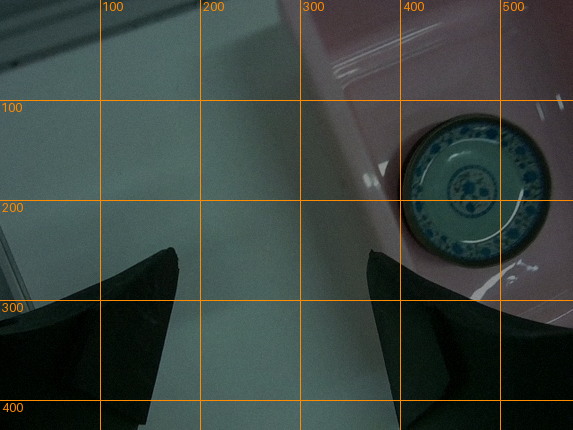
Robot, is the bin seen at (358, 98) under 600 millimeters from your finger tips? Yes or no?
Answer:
yes
